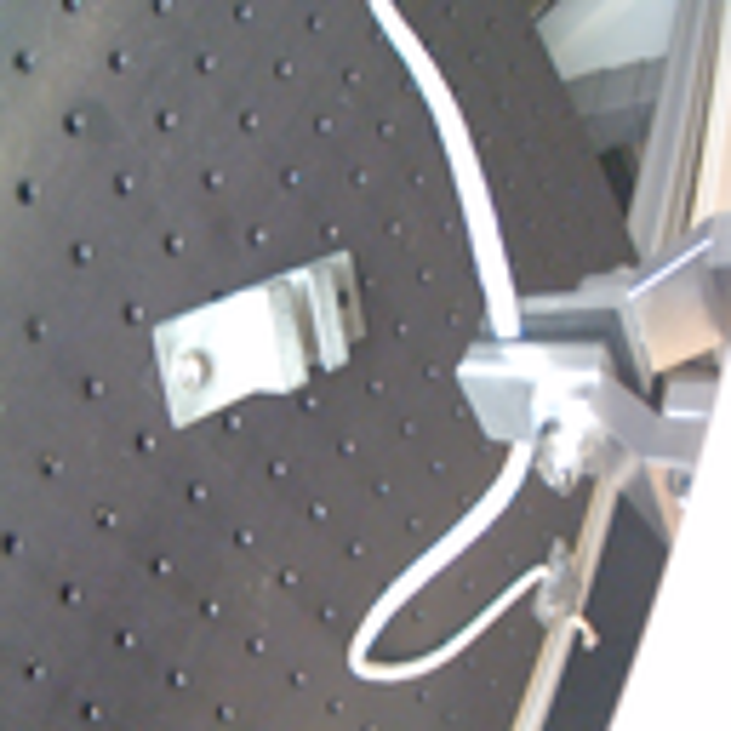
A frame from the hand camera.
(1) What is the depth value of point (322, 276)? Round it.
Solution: 22 centimetres
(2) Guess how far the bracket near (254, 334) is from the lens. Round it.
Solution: 22 centimetres
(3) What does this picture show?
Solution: A silvery metal bracket lies on a dark board dotted with rows of holes, next to a white cable held by a metal clamp.
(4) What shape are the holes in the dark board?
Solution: The holes are round.
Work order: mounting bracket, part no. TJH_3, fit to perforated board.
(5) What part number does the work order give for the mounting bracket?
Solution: TJH_3
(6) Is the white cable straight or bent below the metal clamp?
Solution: It is bent back on itself in a loop.
